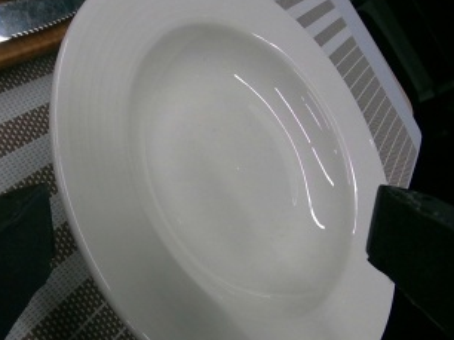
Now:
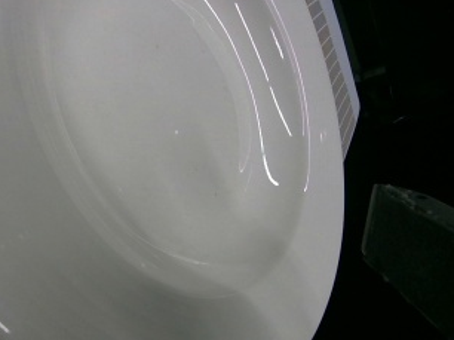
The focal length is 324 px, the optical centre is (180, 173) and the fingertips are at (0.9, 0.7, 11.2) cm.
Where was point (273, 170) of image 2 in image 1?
[319, 215]
